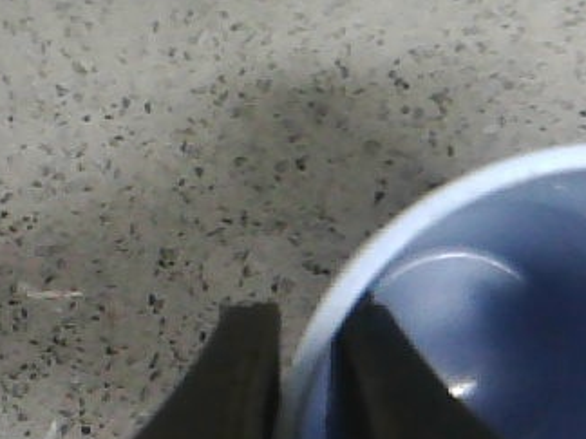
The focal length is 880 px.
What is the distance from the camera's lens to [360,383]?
9.8 cm

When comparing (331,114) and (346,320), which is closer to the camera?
(346,320)

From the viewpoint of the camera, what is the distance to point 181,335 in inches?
7.91

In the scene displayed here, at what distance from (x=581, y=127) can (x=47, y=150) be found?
0.424ft

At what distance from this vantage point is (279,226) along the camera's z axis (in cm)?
20.6

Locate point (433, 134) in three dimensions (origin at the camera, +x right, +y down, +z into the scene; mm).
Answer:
(34, -21, 214)

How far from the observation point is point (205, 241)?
203 millimetres

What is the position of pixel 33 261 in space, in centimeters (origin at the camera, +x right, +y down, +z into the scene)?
(-5.7, 0.9, 19.6)

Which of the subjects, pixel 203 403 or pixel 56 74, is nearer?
pixel 203 403

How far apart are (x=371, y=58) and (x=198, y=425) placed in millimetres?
140

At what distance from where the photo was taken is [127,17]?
0.203 m

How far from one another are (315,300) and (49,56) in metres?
0.082

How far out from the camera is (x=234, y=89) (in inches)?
8.12

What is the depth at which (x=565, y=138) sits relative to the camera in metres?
0.220

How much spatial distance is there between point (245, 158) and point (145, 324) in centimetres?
4.4

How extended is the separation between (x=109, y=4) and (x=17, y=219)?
0.174 ft

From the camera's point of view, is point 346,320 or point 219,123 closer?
point 346,320

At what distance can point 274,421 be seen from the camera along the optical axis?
0.351 feet

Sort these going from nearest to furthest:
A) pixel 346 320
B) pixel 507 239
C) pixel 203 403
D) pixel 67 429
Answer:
pixel 203 403, pixel 346 320, pixel 507 239, pixel 67 429

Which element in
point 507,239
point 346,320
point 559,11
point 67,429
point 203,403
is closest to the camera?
point 203,403

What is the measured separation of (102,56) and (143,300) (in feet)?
0.184

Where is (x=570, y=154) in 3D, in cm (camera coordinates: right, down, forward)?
(3.7, -0.9, 11.8)

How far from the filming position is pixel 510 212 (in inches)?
6.29
